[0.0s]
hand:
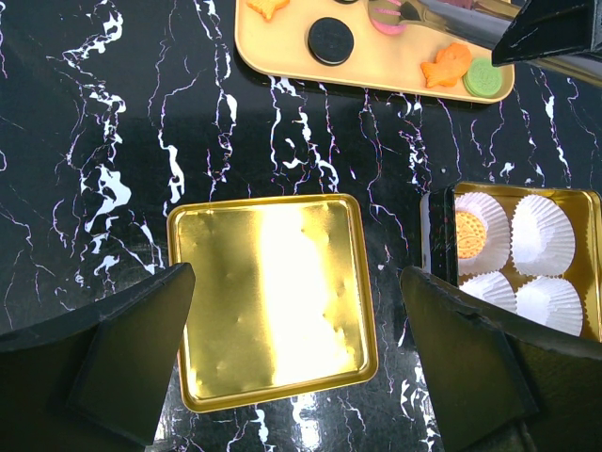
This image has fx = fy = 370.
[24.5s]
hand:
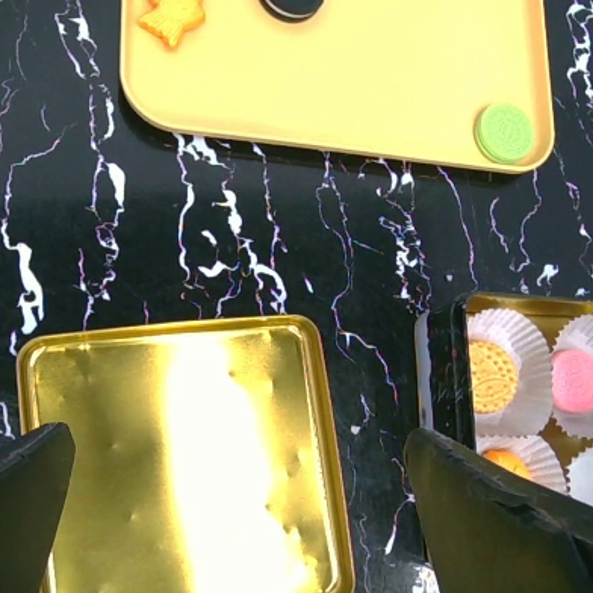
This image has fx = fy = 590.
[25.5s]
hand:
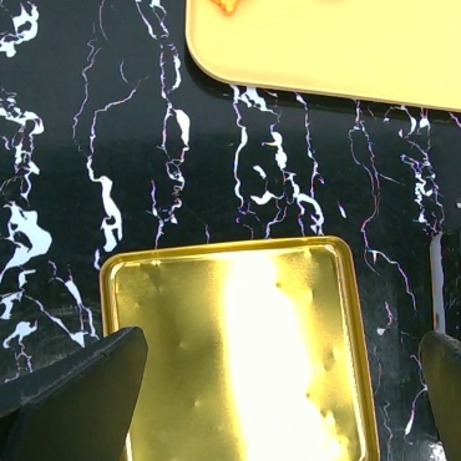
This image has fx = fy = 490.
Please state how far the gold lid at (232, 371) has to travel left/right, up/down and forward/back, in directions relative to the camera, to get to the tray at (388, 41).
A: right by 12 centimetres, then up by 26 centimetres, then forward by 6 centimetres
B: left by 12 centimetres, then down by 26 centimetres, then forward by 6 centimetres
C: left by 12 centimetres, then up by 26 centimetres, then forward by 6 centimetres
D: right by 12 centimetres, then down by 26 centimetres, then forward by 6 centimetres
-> A
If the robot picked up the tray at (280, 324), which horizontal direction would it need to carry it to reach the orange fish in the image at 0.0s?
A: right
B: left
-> A
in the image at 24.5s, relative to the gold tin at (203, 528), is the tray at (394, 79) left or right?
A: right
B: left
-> A
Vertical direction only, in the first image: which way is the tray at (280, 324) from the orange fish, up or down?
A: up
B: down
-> B
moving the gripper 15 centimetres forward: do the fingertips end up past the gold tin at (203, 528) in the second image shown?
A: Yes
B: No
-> A
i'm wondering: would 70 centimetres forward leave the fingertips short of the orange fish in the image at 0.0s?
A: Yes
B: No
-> B
